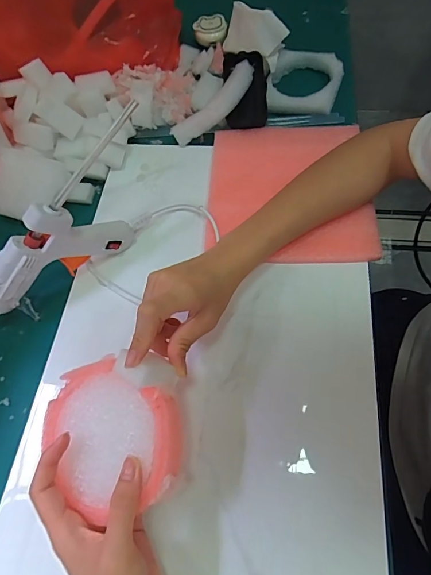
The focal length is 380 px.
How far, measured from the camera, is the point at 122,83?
17.89 inches

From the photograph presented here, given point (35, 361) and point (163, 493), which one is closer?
point (163, 493)

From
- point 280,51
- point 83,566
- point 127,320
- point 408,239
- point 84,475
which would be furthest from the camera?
point 408,239

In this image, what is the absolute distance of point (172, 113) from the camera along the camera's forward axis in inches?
18.10

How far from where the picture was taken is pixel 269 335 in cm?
36.1

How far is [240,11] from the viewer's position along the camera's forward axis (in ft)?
1.468

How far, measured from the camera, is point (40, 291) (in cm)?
42.3

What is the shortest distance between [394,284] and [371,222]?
2.824 feet

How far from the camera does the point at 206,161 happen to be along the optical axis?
443 millimetres

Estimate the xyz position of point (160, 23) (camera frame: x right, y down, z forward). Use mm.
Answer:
(-71, -341, 457)

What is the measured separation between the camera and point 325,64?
456 mm

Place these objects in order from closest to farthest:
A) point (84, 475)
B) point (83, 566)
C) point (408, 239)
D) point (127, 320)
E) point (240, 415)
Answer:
point (83, 566)
point (84, 475)
point (240, 415)
point (127, 320)
point (408, 239)

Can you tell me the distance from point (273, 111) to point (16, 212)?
1.068ft

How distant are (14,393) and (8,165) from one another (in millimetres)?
232

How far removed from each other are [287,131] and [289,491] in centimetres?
35.9

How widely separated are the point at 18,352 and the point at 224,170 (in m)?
0.276

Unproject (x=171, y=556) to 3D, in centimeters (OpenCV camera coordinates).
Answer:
(-3.0, 19.4, 31.7)

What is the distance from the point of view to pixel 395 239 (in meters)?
1.152

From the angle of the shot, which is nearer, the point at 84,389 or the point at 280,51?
the point at 84,389

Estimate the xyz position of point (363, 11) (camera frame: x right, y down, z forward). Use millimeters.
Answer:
(416, -775, 944)

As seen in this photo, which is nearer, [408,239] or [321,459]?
[321,459]

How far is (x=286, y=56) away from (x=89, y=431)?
0.486 metres

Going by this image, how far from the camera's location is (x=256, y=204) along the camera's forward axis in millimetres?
400
